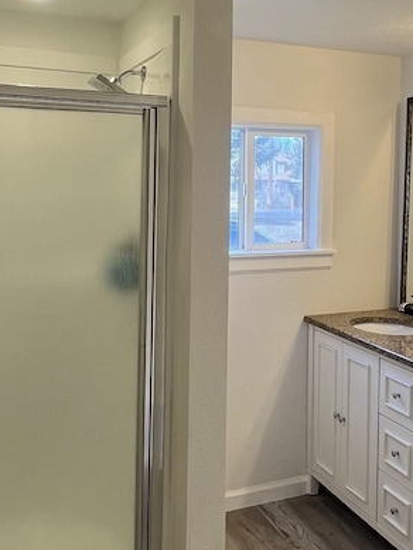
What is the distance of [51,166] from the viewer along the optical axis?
7.31 feet

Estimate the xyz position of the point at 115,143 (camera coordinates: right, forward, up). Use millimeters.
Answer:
(-311, 2264, 460)

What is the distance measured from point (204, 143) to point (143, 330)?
704 mm

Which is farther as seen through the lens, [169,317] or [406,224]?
[406,224]

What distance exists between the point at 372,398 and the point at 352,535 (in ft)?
2.28

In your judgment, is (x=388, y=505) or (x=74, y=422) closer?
(x=74, y=422)

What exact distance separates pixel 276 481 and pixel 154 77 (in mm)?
2200

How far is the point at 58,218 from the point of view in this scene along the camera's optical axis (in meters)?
2.26

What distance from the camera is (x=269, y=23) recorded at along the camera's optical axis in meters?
2.74

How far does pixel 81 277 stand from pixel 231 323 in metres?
1.19

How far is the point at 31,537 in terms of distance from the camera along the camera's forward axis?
7.90 feet

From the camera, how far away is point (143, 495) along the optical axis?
2459 mm

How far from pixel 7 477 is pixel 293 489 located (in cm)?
171

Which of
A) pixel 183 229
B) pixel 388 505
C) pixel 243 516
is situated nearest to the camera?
pixel 183 229

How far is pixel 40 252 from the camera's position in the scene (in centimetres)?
226

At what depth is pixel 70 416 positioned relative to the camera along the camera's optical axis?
7.81 ft

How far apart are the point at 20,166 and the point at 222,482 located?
48.4 inches

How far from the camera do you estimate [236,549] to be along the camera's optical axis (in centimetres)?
314

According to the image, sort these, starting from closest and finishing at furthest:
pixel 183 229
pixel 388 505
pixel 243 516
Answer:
1. pixel 183 229
2. pixel 388 505
3. pixel 243 516

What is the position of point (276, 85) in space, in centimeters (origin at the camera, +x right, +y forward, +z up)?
(35, 322, 97)

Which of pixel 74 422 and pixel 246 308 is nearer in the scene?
pixel 74 422

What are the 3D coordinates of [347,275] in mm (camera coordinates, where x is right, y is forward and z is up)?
(774, 3537, 5)

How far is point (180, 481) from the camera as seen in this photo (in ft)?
7.62
